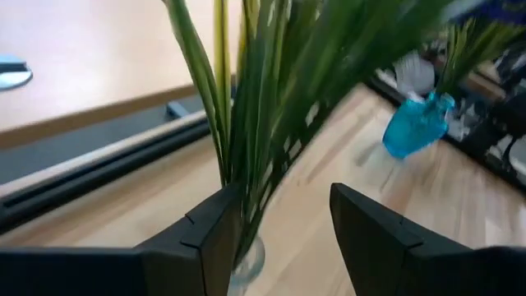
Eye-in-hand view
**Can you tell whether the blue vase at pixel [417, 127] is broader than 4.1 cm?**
Yes.

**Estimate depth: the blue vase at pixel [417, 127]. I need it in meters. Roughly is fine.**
0.46

